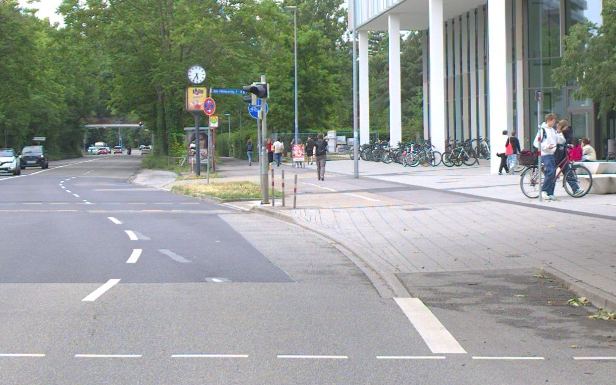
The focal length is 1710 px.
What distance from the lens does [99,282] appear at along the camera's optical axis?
61.2 ft

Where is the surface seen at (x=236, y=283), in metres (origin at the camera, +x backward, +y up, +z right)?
(-18.63, -0.98, -0.77)

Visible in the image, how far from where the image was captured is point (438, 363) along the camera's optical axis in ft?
39.4

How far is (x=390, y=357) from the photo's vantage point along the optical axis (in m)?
12.3

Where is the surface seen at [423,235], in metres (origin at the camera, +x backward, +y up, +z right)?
(-27.54, -0.68, 1.85)

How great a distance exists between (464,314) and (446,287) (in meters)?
2.52

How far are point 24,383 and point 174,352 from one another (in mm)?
1867

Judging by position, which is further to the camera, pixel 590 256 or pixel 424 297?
pixel 590 256

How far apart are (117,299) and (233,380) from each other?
5730mm

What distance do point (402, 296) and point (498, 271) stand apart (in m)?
2.68

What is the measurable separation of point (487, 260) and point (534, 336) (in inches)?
302

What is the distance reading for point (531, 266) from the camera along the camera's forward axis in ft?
65.9

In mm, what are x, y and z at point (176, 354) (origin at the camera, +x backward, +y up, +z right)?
(-12375, -1159, -943)

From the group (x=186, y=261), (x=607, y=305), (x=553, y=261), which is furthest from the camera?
(x=186, y=261)

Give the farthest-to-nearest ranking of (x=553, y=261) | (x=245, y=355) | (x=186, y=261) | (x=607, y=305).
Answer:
(x=186, y=261), (x=553, y=261), (x=607, y=305), (x=245, y=355)

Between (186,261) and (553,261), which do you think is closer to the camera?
(553,261)

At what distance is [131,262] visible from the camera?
72.9 feet

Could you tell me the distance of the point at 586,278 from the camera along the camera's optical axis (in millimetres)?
18356

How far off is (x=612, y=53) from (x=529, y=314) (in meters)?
33.3

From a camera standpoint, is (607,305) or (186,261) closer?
(607,305)

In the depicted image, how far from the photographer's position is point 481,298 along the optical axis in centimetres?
1688

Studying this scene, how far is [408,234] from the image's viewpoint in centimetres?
2825

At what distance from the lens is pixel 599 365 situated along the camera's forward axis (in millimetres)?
11934
